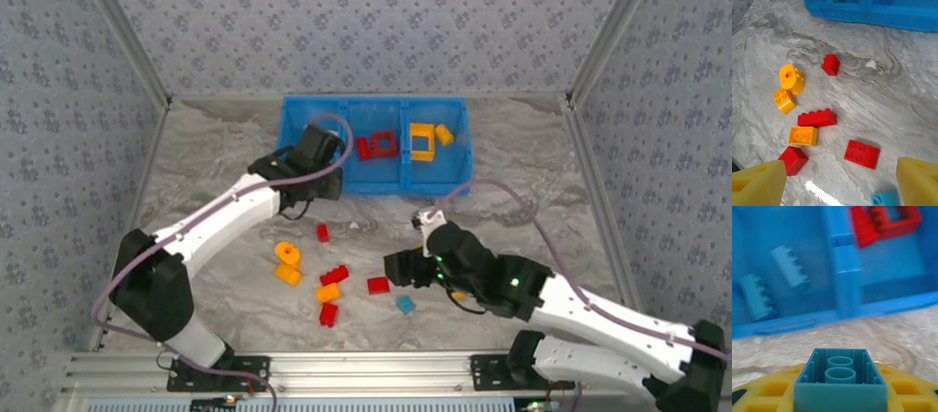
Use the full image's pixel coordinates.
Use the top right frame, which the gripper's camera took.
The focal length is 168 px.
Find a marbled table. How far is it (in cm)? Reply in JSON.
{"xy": [907, 98], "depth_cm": 26.9}
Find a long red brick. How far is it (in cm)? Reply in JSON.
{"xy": [817, 118], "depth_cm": 28.4}
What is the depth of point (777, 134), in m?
0.34
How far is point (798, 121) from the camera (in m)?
0.30
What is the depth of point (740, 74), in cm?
46.9
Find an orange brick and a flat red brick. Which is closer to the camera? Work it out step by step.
Orange brick: pixel (803, 135), depth: about 29.5 cm
Flat red brick: pixel (862, 153), depth: about 24.9 cm
Comparison: 24.9 < 29.5
Closer: flat red brick
